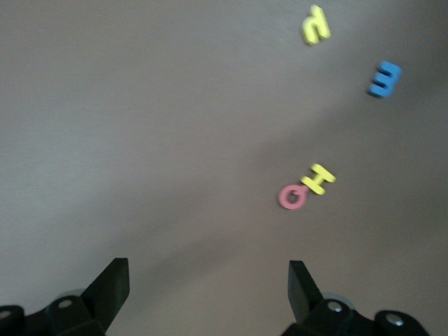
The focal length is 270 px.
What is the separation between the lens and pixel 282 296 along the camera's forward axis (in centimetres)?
37.9

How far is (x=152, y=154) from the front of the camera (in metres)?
0.33

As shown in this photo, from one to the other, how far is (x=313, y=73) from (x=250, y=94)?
78 mm

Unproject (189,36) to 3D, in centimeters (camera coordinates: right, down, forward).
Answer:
(-4.1, -15.2, 30.3)

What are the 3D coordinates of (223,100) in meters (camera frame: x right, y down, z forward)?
(-0.004, -0.083, 0.320)

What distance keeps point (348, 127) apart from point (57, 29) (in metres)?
0.35

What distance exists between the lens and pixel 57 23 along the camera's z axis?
0.970 ft

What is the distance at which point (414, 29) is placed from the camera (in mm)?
311

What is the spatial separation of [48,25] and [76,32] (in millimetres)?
30

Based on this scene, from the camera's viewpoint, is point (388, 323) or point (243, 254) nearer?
point (388, 323)

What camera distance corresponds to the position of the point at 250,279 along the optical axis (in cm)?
37.1

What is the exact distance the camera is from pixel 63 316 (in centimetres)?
10.2

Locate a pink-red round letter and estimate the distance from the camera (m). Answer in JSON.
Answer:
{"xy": [292, 196], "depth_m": 0.348}

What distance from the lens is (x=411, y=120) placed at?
13.11 inches

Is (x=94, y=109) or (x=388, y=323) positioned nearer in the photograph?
(x=388, y=323)

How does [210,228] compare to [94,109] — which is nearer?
[94,109]

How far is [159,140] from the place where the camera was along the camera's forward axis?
32.7 centimetres

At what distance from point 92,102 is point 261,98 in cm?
19.8
